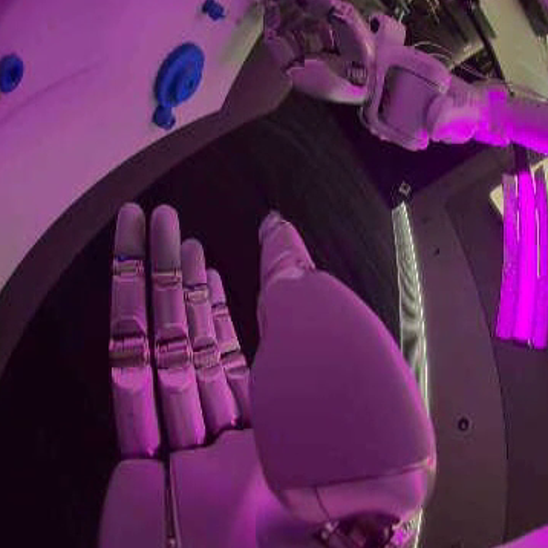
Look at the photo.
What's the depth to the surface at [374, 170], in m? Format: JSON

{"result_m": 2.57}

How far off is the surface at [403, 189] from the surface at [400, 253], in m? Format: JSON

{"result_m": 0.91}

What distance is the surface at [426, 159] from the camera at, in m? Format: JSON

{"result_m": 2.26}

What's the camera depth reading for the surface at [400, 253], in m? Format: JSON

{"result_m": 2.29}

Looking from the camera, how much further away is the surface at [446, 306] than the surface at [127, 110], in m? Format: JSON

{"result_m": 1.37}

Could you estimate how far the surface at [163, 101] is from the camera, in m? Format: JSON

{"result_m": 0.17}

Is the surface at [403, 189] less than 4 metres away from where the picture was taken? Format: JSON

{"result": true}

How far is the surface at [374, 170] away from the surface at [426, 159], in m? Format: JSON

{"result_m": 0.77}

